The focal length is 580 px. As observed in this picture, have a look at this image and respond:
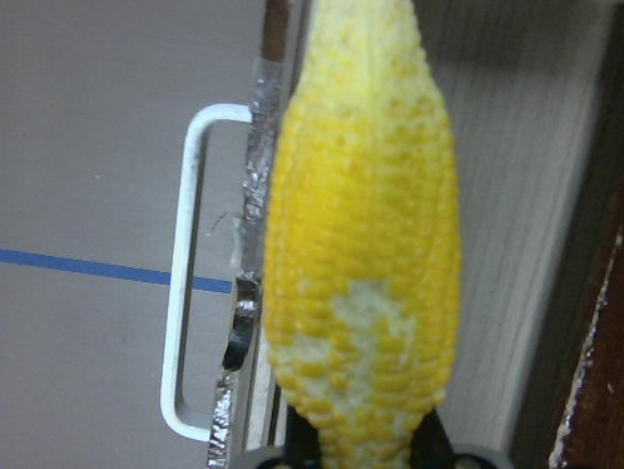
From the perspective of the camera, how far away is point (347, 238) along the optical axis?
0.118 m

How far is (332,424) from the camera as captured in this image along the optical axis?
0.403 ft

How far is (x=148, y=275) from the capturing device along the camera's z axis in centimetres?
42.6

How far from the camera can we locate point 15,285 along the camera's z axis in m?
0.433

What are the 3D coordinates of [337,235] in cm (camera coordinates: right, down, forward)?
(0.5, 0.0, 11.9)

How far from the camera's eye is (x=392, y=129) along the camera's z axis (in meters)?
0.116

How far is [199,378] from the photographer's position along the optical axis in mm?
444

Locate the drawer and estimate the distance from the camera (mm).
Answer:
[521, 222], 255 mm

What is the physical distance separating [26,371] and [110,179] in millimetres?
168

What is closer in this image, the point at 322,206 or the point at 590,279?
the point at 322,206

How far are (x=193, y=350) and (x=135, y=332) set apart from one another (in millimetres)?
45

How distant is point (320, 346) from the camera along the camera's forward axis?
121 mm

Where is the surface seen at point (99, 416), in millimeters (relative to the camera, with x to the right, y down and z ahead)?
(-165, 141, 455)

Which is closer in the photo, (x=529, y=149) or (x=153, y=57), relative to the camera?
(x=529, y=149)

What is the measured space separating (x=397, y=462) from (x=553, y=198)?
0.167 meters

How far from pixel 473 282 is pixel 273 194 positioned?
0.163 meters

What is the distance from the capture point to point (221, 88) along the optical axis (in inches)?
15.36

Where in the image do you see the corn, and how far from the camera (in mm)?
(358, 274), 119 mm

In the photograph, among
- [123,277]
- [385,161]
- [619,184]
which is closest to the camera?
[385,161]
